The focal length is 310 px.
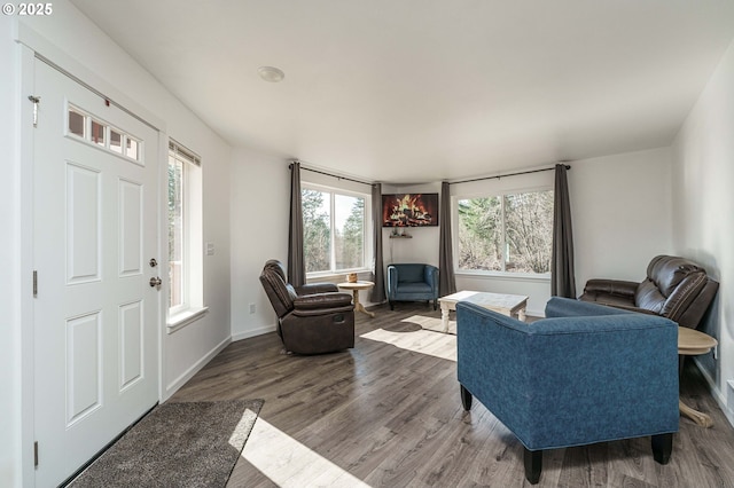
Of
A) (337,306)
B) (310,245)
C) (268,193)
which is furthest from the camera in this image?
(310,245)

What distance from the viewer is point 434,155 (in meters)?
4.26

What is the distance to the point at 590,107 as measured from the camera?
2.78m

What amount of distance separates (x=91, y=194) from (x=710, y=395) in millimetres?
4430

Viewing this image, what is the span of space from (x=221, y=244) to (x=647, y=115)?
15.2ft

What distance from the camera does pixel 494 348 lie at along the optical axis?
1.66 metres

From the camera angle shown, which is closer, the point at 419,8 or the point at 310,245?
the point at 419,8

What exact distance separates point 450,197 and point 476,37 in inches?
163

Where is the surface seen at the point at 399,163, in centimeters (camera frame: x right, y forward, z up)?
(50, 468, 124)

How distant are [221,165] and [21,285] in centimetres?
252

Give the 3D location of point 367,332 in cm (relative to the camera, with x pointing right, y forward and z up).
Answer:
(1, 413, -120)

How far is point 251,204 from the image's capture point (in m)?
4.04

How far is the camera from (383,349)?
3432 mm

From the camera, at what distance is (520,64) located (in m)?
2.10

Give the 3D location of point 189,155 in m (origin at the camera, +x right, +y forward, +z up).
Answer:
(-1.67, 2.88, 0.84)

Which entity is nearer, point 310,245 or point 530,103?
point 530,103

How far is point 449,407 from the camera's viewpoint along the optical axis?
7.30 ft

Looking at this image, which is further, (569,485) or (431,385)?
(431,385)

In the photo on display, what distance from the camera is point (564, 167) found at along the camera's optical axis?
450 centimetres

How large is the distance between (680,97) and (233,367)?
4.70 meters

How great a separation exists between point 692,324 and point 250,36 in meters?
3.67

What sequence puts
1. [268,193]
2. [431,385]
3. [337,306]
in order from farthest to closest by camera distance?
1. [268,193]
2. [337,306]
3. [431,385]

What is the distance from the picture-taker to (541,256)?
4934mm
